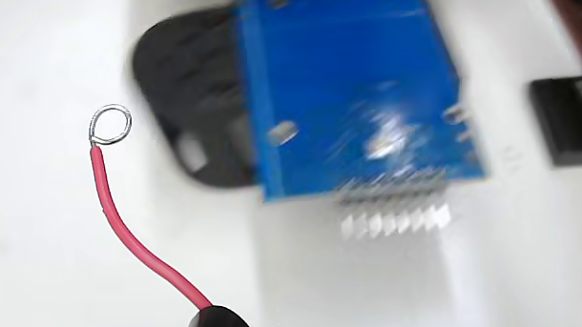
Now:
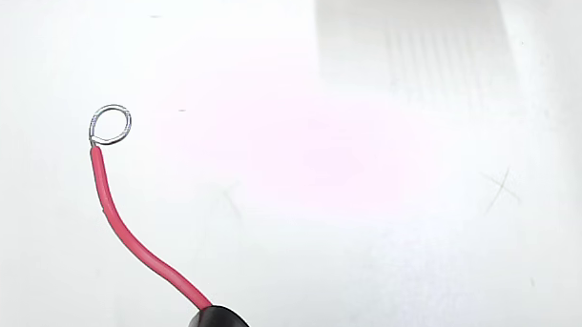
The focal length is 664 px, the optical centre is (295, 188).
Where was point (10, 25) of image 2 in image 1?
out of view
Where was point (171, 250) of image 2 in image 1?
out of view
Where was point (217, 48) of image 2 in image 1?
[146, 318]
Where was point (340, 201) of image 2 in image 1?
out of view
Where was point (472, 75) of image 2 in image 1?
[396, 314]
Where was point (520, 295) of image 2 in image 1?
out of view
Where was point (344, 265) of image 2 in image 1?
out of view
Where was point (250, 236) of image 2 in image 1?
out of view
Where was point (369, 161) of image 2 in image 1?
out of view
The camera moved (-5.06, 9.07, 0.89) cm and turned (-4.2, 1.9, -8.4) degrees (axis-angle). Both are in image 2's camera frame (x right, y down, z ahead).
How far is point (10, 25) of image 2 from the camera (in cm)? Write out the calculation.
In image 1: out of view, so can't triangulate
Depth ≈ 29.7 cm
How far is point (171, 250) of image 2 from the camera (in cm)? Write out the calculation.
In image 1: out of view, so can't triangulate
Depth ≈ 24.7 cm
